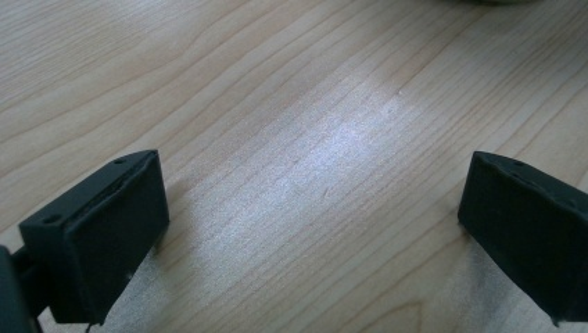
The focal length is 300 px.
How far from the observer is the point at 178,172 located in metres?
0.104

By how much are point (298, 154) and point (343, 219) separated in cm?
2.7

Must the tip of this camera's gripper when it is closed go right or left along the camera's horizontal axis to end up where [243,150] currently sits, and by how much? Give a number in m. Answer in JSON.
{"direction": "left", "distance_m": 0.028}

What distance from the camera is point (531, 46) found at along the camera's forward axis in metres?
0.126

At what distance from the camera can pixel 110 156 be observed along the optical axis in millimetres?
106

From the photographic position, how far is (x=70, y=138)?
10.8cm

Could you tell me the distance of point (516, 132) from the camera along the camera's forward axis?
4.38 inches

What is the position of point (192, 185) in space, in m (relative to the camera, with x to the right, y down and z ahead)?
(-0.035, 0.006, 0.102)

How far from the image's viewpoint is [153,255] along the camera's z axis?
9.4 centimetres

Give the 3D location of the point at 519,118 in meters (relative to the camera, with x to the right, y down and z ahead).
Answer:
(0.086, -0.018, 0.114)

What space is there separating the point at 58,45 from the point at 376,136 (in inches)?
5.27

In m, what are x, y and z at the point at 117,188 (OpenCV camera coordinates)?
(-0.039, 0.005, 0.066)

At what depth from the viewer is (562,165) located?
10.7 centimetres

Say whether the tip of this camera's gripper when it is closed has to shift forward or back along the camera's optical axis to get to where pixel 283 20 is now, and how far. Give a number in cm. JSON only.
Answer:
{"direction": "forward", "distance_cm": 1.8}

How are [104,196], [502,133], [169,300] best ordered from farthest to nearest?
[502,133]
[169,300]
[104,196]

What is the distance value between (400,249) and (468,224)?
0.070 ft

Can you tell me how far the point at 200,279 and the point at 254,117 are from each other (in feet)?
0.191

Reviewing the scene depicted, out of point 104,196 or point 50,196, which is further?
point 50,196

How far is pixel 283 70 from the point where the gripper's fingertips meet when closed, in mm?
44

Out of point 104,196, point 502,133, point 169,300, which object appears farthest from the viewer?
point 502,133

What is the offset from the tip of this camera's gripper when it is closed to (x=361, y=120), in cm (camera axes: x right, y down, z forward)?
(1.5, -1.9, 0.1)

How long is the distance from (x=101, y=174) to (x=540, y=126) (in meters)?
0.145

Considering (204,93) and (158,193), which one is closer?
(158,193)

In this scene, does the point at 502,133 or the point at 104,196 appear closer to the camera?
the point at 104,196

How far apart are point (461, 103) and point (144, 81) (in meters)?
0.123

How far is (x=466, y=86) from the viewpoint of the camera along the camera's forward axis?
11.9 cm

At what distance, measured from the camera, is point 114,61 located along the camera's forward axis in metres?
0.121
